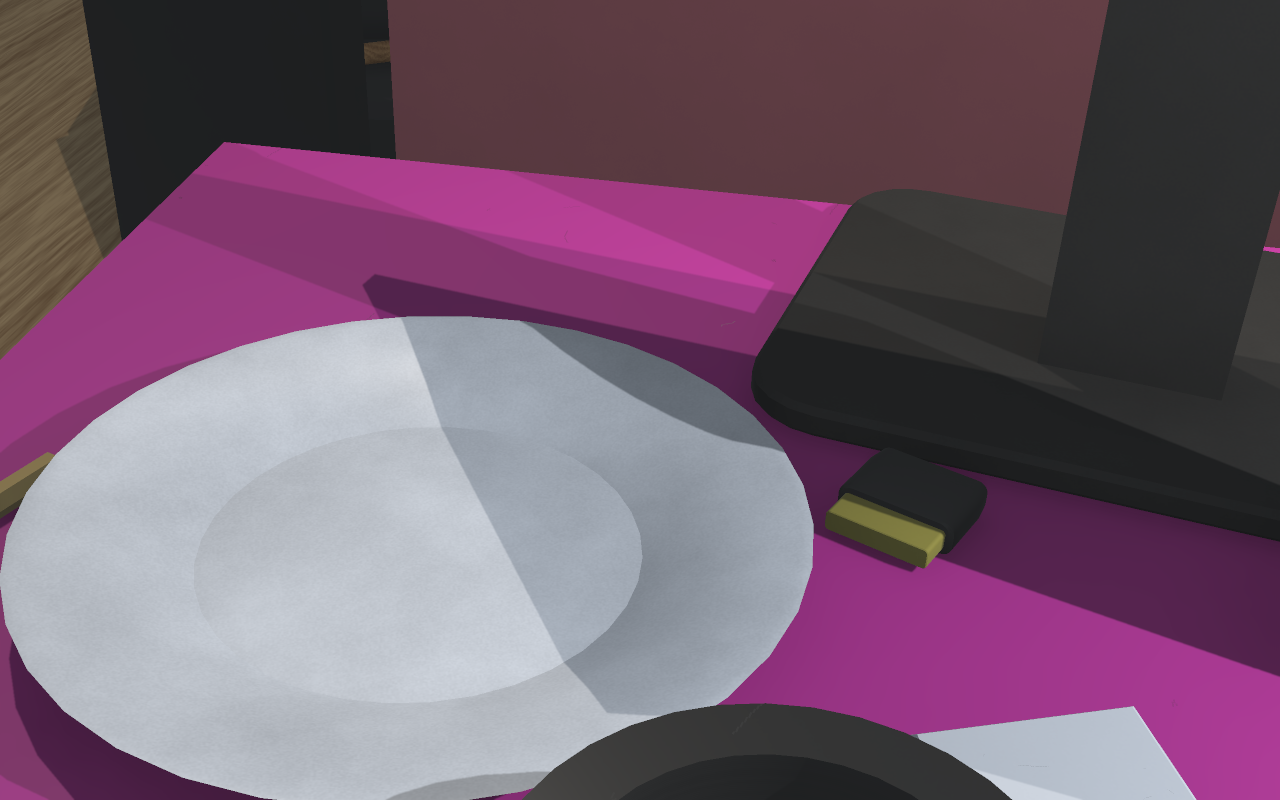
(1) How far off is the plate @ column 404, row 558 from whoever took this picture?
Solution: ~0.397 meters.
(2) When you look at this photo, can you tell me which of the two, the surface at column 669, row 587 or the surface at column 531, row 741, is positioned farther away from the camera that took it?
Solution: The surface at column 669, row 587.
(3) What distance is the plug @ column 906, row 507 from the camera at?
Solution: ~0.412 meters.
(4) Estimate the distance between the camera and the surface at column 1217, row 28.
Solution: ~0.412 meters.
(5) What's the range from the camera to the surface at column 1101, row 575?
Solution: ~0.407 meters.
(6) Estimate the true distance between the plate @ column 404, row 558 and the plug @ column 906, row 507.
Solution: ~0.133 meters.
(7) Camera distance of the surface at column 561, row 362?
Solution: ~0.463 meters.
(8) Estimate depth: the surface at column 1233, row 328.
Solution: ~0.451 meters.
